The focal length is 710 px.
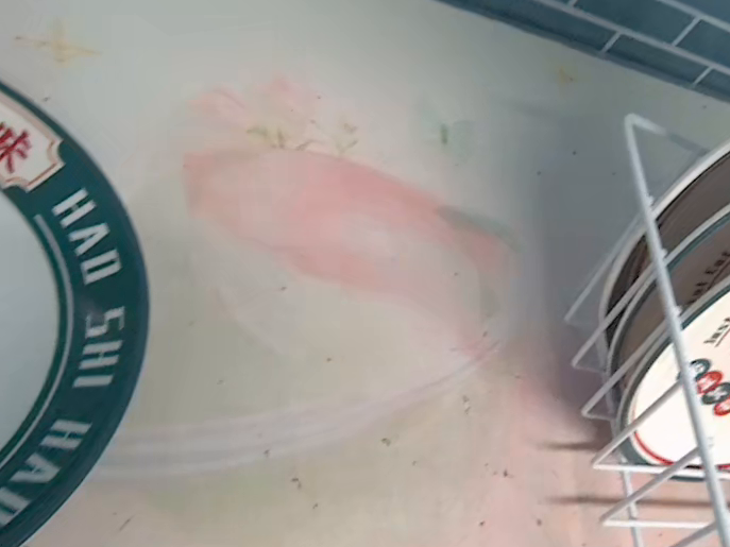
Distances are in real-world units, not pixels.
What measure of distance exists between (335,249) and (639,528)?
20.5 centimetres

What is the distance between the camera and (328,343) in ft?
1.110

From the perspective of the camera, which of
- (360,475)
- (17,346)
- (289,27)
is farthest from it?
(289,27)

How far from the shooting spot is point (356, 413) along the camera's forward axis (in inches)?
12.84

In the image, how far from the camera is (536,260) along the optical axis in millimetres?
414

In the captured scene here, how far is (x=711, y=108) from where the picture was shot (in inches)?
23.52

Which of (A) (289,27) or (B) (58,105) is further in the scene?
(A) (289,27)

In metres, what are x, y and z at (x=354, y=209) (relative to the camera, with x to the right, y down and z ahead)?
(-0.002, -0.030, 0.382)

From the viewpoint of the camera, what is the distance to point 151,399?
30.1 cm

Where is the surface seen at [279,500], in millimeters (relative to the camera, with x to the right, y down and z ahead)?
(-29, 83, 298)

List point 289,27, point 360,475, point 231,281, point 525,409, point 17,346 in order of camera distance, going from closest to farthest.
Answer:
point 17,346 < point 360,475 < point 231,281 < point 525,409 < point 289,27

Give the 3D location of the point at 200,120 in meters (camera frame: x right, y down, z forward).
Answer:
(-0.072, -0.068, 0.373)

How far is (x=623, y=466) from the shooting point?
1.157 ft

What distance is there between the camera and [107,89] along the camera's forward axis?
36.3 cm

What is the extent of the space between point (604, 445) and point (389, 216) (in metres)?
0.163

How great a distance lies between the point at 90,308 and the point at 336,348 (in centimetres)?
9.9

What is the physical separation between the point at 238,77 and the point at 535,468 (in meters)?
0.240

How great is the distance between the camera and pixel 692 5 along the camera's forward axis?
0.571m

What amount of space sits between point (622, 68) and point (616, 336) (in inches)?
12.73

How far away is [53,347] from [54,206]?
51 millimetres

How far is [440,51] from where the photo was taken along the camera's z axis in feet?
1.554

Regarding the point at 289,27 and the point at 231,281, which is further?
the point at 289,27
